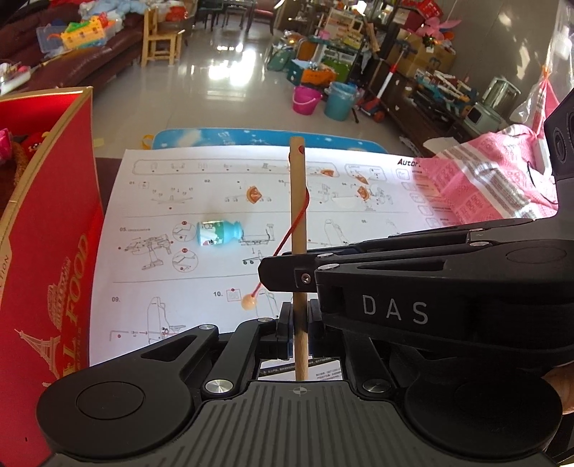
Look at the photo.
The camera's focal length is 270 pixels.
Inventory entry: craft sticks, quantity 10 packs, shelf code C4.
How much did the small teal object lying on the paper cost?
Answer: I can't tell its price from the photo.
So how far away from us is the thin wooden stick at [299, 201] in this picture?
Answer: 14.0 centimetres
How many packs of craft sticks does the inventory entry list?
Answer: 10 packs
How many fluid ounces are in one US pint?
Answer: 16 fluid ounces
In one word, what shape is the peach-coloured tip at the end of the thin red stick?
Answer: Round
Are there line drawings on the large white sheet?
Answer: Yes, the white sheet has line drawings on it.
